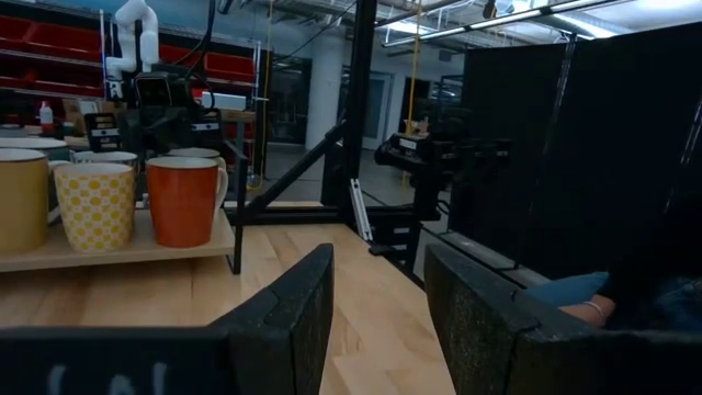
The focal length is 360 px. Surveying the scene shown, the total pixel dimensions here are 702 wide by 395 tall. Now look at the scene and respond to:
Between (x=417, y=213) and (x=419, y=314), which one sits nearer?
(x=419, y=314)

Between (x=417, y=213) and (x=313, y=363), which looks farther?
(x=417, y=213)

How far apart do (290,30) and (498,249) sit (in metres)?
3.74

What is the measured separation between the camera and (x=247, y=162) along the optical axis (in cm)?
50.5

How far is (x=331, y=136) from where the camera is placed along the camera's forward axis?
31.29 inches

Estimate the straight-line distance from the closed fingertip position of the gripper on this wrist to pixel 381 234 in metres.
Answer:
0.78

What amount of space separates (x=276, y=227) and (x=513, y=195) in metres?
2.52

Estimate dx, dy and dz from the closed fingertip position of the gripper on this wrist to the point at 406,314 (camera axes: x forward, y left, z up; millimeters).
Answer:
(381, -63, -137)

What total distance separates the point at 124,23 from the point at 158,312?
2824 millimetres

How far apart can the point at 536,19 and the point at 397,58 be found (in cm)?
164.0

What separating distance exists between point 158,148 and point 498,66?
3.07 metres

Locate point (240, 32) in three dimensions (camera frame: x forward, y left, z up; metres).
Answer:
(4.456, 1.423, 2.132)

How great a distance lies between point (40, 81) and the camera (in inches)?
130.87

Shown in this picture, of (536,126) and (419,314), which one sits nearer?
(419,314)

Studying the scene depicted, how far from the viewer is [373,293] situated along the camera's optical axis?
534 millimetres

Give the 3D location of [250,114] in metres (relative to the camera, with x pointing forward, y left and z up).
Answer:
(3.309, 0.960, 0.808)

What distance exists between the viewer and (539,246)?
2.62 m

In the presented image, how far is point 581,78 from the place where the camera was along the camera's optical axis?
91.72 inches

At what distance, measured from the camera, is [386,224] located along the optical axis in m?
0.89

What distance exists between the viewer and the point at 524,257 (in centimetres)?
274.4

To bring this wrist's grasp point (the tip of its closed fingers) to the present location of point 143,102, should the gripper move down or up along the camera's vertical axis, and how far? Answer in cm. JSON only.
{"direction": "up", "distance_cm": 16.6}

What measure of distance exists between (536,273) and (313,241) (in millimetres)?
2508

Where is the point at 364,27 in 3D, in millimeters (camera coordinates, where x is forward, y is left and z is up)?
(761, -24, 373)

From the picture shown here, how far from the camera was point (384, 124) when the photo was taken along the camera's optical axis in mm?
4562

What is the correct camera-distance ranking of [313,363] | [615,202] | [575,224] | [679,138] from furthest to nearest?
[575,224] > [615,202] > [679,138] > [313,363]

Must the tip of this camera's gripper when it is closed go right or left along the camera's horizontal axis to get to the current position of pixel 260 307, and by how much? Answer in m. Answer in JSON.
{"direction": "left", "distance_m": 0.027}

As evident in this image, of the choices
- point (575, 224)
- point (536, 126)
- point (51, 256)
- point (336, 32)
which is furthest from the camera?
point (336, 32)
